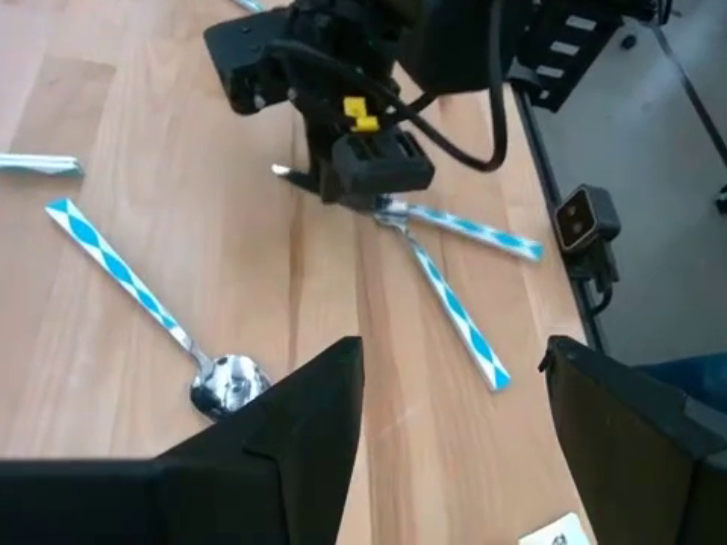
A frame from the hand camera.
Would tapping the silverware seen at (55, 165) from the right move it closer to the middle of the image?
no
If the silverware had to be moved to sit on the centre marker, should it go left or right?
right
